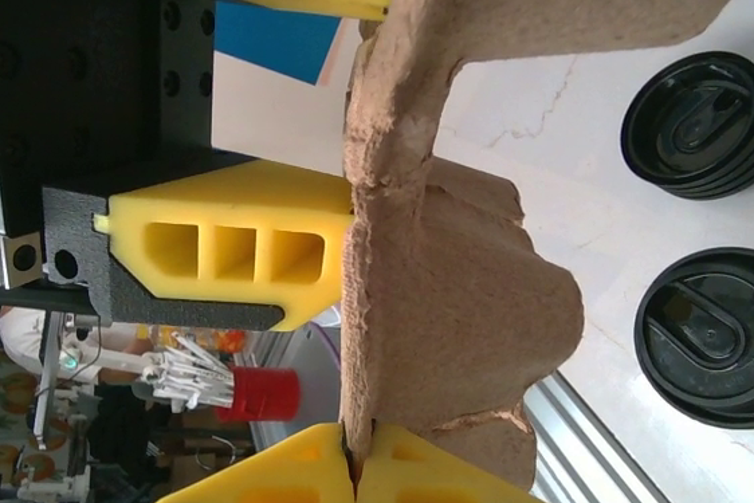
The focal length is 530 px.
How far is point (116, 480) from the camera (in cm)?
295.8
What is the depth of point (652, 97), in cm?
36.9
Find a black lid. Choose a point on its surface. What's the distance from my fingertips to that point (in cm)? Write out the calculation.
Where the fingertips would meet: pixel (356, 451), depth ≈ 9.4 cm
Black lid: pixel (707, 323), depth ≈ 25.7 cm
Forward = object depth - fingertip depth = 25.7 - 9.4 = 16.3 cm
Right of the fingertips ≈ 17.5 cm
Down from the fingertips ≈ -0.4 cm
Straight-line distance = √(forward² + right² + down²) = √(16.3² + 17.5² + (-0.4)²) = 23.9 cm
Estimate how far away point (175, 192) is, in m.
0.100
